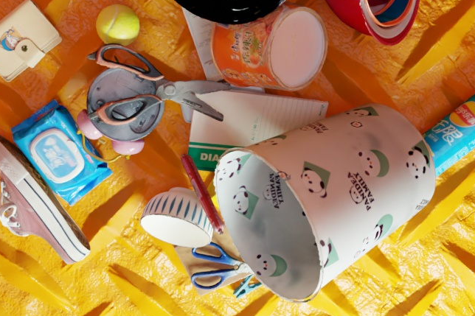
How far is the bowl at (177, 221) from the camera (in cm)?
107.8
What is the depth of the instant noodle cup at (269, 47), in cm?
99.1
